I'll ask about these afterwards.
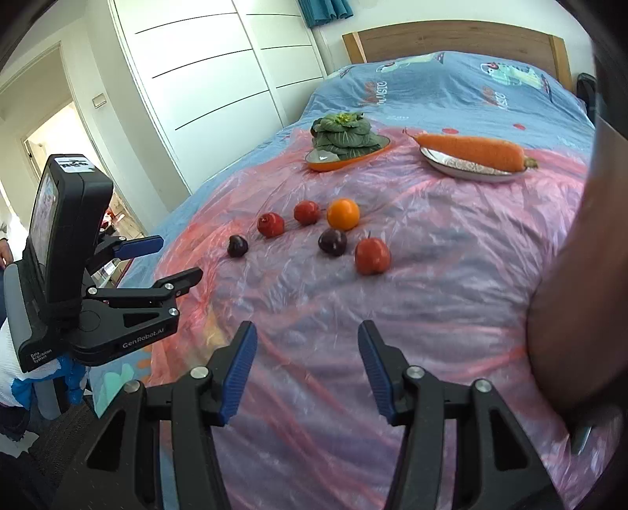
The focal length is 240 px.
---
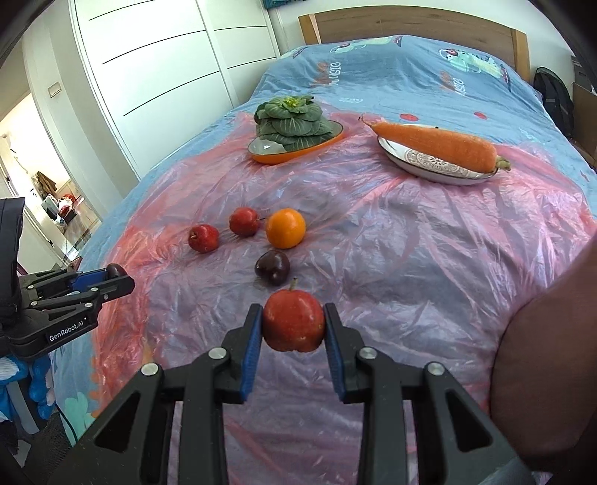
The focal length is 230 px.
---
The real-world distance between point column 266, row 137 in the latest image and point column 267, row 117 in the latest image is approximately 1.5 inches.
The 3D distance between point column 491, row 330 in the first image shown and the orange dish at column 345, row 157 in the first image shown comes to 14.2 inches.
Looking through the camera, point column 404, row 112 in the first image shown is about 24.8 inches away.
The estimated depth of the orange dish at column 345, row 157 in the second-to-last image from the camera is 15.6 inches.
